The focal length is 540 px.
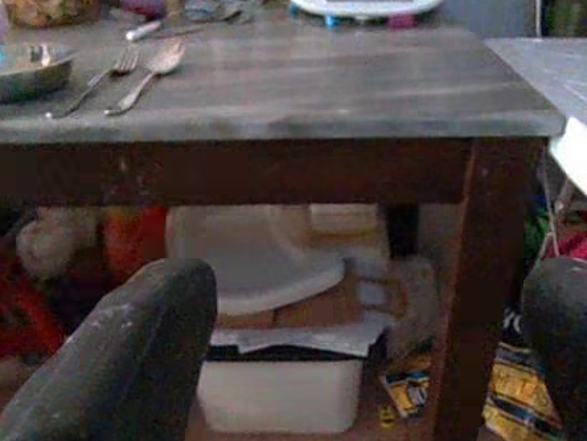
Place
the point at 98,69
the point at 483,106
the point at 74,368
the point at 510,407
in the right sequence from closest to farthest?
the point at 74,368
the point at 483,106
the point at 98,69
the point at 510,407

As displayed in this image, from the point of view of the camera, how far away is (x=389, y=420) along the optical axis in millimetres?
1016

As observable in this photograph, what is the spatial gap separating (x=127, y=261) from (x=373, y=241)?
0.492 meters

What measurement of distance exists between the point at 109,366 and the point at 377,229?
100.9cm

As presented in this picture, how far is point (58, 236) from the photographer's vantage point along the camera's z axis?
1125mm

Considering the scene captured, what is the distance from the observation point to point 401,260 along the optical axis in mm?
1206

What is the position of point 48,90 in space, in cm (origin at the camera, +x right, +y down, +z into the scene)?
(-22.3, -11.8, 52.0)

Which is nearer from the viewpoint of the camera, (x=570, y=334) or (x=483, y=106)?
(x=570, y=334)

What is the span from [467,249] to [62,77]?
0.416 metres

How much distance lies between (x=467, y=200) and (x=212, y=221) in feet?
2.342

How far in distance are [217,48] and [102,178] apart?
26.4 centimetres

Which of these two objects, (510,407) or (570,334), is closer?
(570,334)

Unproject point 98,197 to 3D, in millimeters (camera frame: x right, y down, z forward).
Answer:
(-176, -19, 508)

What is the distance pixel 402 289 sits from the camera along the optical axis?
95.3cm

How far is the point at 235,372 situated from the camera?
910 millimetres

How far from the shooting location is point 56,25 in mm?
837

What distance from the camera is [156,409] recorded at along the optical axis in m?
0.072

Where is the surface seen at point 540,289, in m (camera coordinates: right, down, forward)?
(0.043, 0.012, 0.090)

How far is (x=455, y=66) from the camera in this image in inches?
22.24

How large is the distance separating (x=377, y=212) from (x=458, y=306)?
0.507 metres

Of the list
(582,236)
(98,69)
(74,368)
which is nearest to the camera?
(74,368)

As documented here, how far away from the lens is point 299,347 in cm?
87.8

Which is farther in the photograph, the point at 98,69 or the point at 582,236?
the point at 582,236
